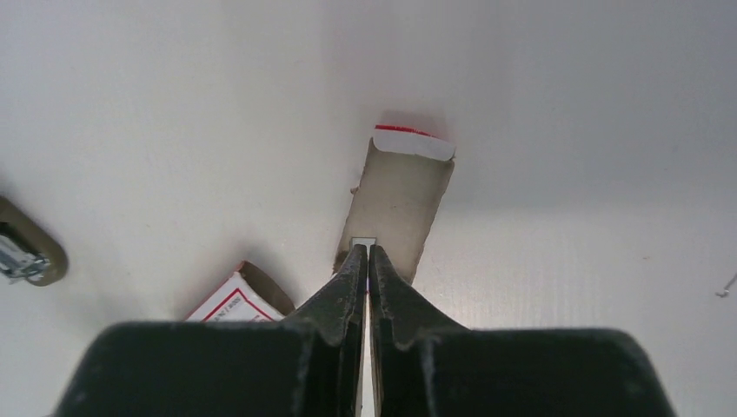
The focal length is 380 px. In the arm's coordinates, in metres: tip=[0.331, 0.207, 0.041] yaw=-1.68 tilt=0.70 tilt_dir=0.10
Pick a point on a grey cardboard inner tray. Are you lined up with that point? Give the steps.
Grey cardboard inner tray: at (401, 195)
Spot straight below the gripper: (377, 233)
Error right in the picture ≈ 0.011 m
Error up in the picture ≈ 0.018 m
Picture right, in the arm's axes = (cos(yaw), sin(yaw)) = (cos(-1.68), sin(-1.68)) = (-0.109, -0.994)
Picture up, in the arm's axes = (-sin(yaw), cos(yaw)) = (0.994, -0.109)
Move = error right × picture right + error up × picture up = 0.011 × (-0.109, -0.994) + 0.018 × (0.994, -0.109) = (0.017, -0.013) m
Goal = tip + move = (0.331, 0.207) + (0.017, -0.013) = (0.348, 0.194) m
Distance to move = √(0.017² + (-0.013)²) = 0.021 m
Lined up (within 0.02 m)? 0.021 ≥ 0.02, so no
